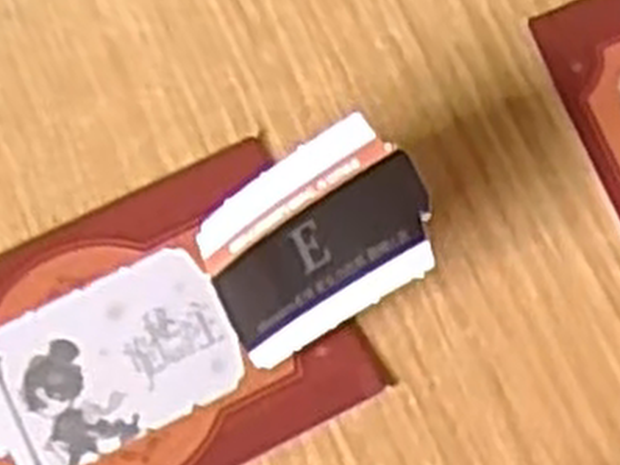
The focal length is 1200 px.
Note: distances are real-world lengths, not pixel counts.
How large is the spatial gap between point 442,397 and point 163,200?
6.3 centimetres

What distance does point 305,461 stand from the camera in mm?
210

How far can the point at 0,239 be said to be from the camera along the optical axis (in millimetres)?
223

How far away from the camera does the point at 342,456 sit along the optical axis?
0.209 metres

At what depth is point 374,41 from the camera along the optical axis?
0.232 metres

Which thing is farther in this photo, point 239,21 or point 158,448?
point 239,21

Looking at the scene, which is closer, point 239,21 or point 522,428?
point 522,428

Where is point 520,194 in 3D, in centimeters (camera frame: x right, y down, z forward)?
(4.0, -0.7, 22.3)

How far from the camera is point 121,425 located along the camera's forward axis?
0.697 feet

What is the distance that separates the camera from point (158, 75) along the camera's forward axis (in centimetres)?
23.0

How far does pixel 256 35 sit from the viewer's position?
0.760 feet

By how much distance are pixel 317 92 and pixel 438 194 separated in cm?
3.0

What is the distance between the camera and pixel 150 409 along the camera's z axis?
0.213 m

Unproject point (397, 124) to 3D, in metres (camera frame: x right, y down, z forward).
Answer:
(0.017, -0.020, 0.226)

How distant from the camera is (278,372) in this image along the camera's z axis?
0.213 metres

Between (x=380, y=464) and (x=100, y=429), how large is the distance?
0.162ft

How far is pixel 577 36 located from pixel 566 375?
0.066 metres

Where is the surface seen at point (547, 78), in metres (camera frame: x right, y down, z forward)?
(0.046, -0.030, 0.228)

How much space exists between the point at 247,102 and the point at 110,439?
0.067 m

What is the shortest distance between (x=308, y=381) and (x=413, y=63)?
65 millimetres

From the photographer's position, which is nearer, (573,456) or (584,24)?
(573,456)
